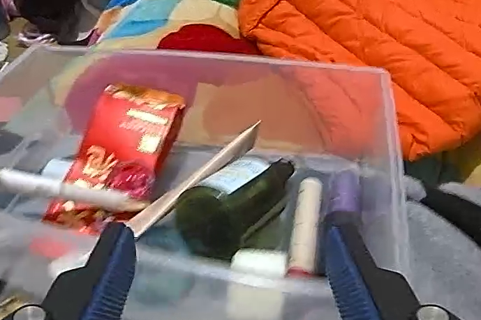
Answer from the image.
Counting the green bottle located at x=218, y=213 and the red packet located at x=136, y=122, how many lie further right in the image than the red packet located at x=136, y=122: one or none? one
Which side of the red packet located at x=136, y=122, right or left as the camera sees it, would you poke so that it slides closer to the green bottle located at x=218, y=213? left
Suppose the wrist-camera picture is spun 180 degrees. Of the red packet located at x=136, y=122 or the green bottle located at x=218, y=213, which ends up closer to the image's bottom? the red packet
